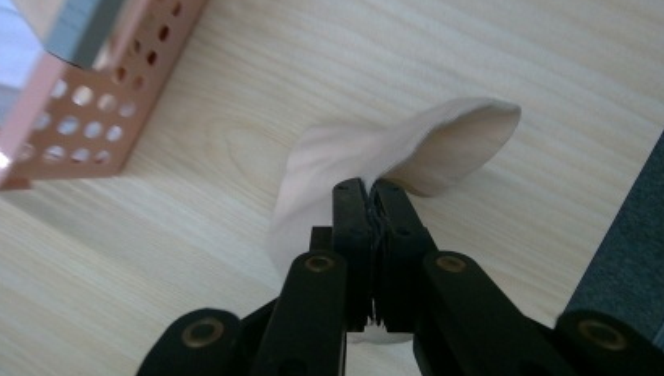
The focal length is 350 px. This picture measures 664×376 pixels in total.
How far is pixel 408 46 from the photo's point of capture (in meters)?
0.197

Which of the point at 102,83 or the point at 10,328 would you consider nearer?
the point at 102,83

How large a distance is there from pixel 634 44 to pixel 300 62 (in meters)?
0.181

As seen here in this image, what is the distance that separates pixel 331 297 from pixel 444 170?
0.144 m

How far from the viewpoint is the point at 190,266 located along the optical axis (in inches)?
8.25

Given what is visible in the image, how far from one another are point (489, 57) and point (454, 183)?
0.239ft

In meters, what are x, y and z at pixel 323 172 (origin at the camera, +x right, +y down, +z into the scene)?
(-0.005, -0.008, 0.192)

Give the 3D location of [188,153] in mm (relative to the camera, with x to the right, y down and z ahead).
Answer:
(-85, -21, 209)

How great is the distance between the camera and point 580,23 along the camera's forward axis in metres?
0.188

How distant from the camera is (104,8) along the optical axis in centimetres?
12.9

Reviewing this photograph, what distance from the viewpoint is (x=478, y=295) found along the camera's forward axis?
2.42 inches

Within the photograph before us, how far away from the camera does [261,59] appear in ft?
0.671

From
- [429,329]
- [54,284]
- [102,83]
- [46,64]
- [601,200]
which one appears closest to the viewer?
[429,329]

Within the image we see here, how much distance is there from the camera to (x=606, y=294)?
0.805 m

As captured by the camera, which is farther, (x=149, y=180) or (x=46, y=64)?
(x=149, y=180)

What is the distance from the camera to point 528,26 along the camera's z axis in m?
0.191

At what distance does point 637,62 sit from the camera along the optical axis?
0.186m

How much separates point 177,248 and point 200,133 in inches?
2.75

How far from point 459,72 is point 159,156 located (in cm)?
18.1

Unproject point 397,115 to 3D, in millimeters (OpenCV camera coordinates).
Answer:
(37, -41, 198)

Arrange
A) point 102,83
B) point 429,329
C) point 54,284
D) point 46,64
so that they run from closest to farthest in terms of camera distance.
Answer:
point 429,329
point 46,64
point 102,83
point 54,284

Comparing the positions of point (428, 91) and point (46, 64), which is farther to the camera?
point (428, 91)
